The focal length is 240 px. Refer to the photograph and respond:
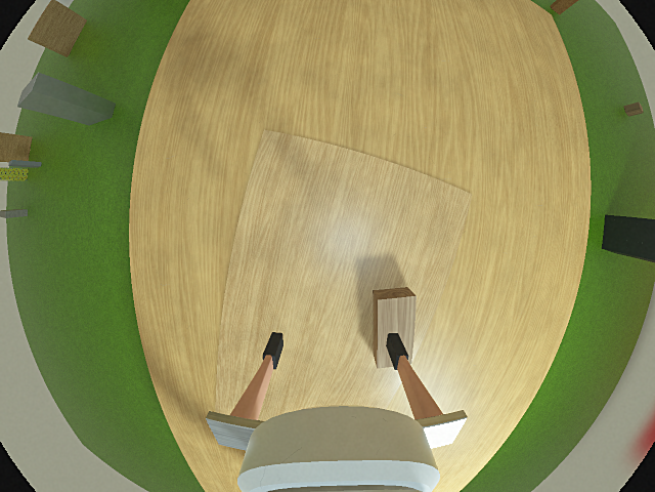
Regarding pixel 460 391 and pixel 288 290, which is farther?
pixel 460 391

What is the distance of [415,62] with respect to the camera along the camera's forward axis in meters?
0.230

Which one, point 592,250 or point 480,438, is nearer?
point 480,438

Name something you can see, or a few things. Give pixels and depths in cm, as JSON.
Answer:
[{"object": "block", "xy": [393, 320], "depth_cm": 24.1}]

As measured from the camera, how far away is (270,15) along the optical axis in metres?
0.222

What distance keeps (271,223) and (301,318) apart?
4.61 inches

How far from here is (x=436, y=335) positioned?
0.913 ft

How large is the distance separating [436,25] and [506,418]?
737 mm

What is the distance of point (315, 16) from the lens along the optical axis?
0.222 metres

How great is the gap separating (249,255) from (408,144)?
0.747 feet

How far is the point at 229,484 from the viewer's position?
14.10 inches

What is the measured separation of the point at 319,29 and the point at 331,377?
474mm

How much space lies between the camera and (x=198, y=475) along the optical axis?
361 millimetres

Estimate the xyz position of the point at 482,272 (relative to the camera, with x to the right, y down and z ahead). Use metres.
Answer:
(0.204, 0.034, 0.265)

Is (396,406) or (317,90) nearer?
(317,90)

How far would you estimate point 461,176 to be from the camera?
0.250 metres

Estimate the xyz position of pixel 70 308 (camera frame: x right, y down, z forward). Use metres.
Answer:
(-2.004, 0.482, 1.007)

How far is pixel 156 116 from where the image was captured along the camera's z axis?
0.246 metres
